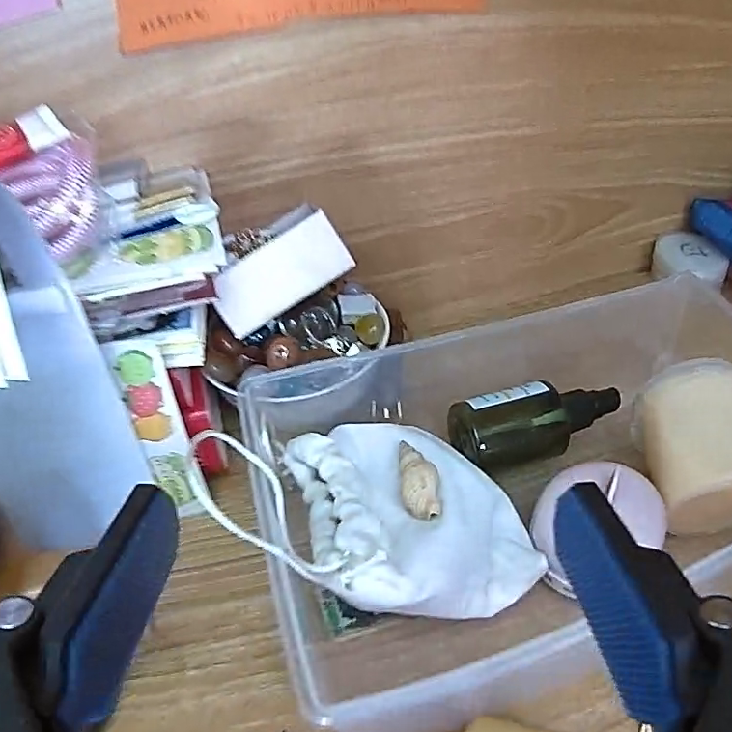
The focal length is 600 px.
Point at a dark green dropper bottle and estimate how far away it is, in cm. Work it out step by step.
Position in the image: (523, 425)
Edge pixels: (524, 384), (546, 458)
Size in pixels = sqrt((546 - 524)^2 + (458 - 384)^2) = 77 px
Physical size ≈ 3.9 cm
Distance = focal length * physical size / size in pixels = 600 * 3.9 / 77 = 30.4 cm
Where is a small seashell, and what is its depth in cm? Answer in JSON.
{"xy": [420, 481], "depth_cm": 23.5}
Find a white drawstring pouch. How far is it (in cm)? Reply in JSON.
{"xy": [427, 534], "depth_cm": 21.8}
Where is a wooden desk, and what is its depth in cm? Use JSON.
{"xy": [195, 727], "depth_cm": 20.1}
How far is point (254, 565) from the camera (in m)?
0.270
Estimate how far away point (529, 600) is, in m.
0.243
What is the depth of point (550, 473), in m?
0.299
